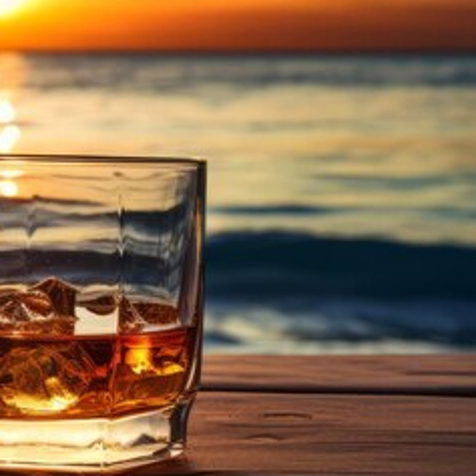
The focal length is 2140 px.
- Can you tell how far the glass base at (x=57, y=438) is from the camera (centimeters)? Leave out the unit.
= 61.6
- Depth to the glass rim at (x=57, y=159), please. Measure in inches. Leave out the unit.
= 24.3
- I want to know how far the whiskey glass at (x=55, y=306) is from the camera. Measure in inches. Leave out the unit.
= 24.8
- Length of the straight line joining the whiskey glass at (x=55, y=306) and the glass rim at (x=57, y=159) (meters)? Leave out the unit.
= 0.044
